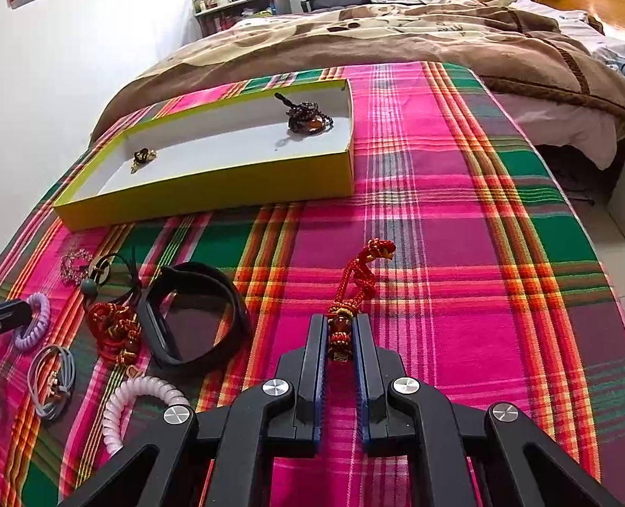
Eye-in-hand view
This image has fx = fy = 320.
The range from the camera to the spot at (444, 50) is 646 millimeters.
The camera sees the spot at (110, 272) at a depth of 199 millimeters.
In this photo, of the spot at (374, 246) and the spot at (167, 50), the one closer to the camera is the spot at (374, 246).
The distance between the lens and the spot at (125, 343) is 151 millimeters.
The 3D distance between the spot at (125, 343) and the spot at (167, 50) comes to 2486 millimeters.
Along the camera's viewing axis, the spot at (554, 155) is 874 millimeters out.
